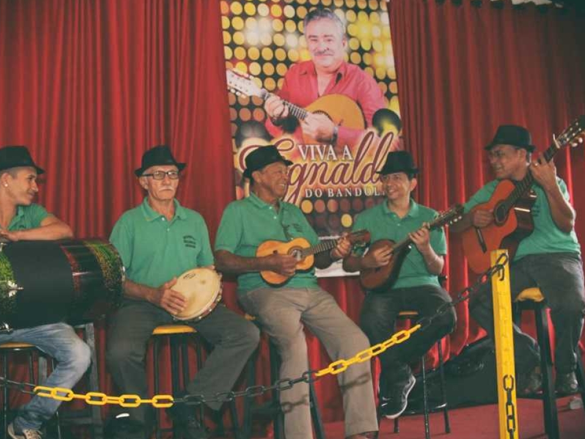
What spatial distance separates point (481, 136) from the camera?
578 centimetres

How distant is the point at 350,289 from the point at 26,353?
7.45 feet

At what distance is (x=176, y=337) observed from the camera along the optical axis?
4.06 metres

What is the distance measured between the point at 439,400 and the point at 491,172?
1.93 metres

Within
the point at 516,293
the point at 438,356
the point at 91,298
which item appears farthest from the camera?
the point at 438,356

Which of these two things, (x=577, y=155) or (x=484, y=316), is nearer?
(x=484, y=316)

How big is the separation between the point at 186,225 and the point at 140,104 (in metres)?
1.01

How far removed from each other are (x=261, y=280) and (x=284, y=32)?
2.02 metres

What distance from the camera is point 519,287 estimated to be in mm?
4273

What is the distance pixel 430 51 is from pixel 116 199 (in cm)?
279

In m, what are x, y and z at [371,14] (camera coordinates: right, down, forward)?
(0.61, -1.58, 5.45)

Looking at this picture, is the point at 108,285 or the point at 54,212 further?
the point at 54,212

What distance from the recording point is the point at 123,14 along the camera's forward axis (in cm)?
471

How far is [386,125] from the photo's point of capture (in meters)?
5.34

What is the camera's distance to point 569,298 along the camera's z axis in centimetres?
401

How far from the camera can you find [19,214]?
12.8ft

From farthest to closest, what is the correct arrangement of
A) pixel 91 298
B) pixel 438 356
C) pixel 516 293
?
pixel 438 356
pixel 516 293
pixel 91 298

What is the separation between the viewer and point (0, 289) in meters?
3.18

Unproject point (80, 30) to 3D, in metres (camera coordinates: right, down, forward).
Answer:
(-1.40, -1.24, 4.60)

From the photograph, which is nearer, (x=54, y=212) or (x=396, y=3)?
(x=54, y=212)

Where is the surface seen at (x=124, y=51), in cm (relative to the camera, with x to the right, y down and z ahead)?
(-113, -113, 469)

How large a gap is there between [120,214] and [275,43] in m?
1.68

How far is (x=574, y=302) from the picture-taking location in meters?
3.99
